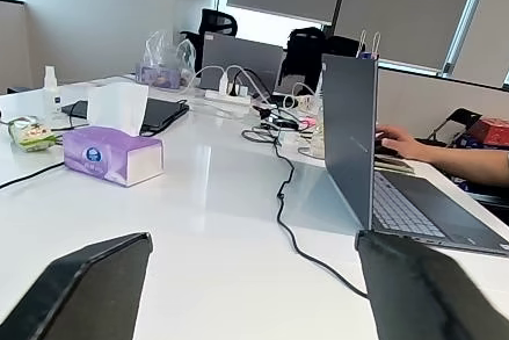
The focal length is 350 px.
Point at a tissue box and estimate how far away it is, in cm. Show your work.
Pixel: (103, 152)
Edge pixels: (107, 180), (118, 131)
Span in the image = √((118 − 107)² + (180 − 131)²) = 50 px
True span ≈ 8.2 cm
Depth = focal length × true span / span in the image = 350 × 8.2 / 50 = 57.4 cm
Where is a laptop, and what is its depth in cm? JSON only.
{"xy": [400, 204], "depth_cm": 65.6}
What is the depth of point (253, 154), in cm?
81.5
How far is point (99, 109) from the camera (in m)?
0.580
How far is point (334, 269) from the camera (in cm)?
41.3
